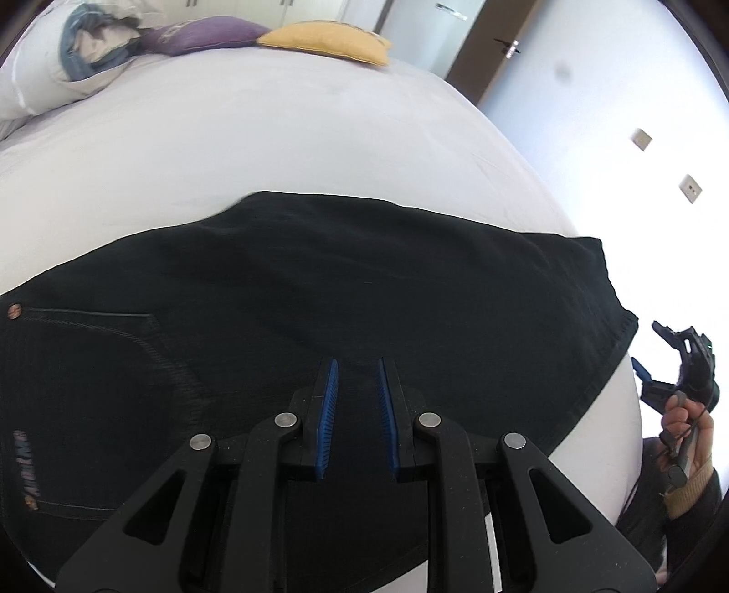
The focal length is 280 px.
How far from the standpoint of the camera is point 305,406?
85mm

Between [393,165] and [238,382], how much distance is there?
0.985 ft

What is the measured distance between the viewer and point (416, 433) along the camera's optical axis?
7.3cm

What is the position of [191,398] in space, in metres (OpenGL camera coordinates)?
(-0.092, -0.054, -0.129)

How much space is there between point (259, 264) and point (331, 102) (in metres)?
0.38

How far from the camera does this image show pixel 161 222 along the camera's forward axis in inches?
7.46

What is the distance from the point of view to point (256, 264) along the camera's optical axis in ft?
0.59

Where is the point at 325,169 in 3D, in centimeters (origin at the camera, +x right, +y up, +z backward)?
(-3.6, 14.1, -28.3)

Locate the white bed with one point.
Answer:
(273, 127)

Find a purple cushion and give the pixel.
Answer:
[205, 33]

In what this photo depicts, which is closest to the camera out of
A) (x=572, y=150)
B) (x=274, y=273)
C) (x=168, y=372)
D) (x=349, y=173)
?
(x=168, y=372)

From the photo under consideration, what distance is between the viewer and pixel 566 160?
116.0 cm

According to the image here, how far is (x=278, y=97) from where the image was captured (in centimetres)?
36.7

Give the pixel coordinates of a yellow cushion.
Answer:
(323, 41)

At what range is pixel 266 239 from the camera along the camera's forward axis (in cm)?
19.3

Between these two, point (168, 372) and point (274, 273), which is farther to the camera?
point (274, 273)

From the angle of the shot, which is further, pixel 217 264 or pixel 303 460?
pixel 217 264

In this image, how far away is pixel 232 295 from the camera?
0.17 meters

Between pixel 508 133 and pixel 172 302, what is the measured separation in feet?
7.52

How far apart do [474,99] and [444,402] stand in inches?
112.80

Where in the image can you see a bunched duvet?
(59, 54)
